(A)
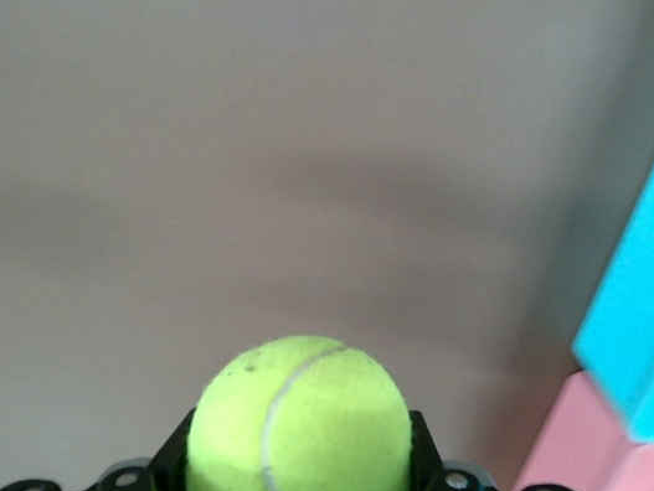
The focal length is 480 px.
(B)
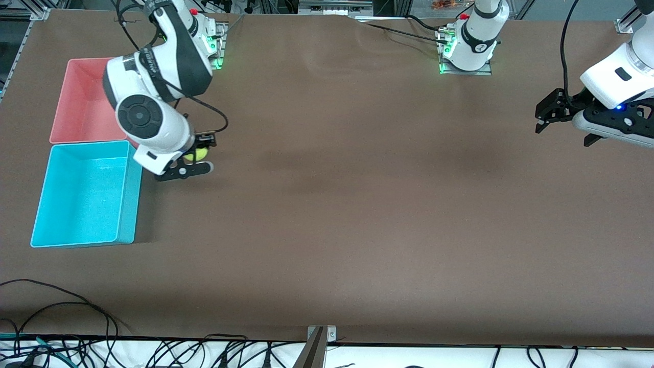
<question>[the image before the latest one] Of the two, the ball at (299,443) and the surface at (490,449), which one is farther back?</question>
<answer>surface at (490,449)</answer>
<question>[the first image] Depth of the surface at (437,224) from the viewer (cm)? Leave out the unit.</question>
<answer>37.2</answer>
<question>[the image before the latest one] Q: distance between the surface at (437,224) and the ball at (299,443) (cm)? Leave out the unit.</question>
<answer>28.7</answer>
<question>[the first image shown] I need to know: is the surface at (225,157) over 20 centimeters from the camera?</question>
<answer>yes</answer>
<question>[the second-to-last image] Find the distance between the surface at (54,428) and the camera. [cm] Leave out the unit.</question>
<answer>42.2</answer>
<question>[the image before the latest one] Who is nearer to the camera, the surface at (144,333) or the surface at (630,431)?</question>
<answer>surface at (630,431)</answer>
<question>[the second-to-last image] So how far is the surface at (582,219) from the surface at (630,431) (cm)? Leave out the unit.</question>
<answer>16.3</answer>
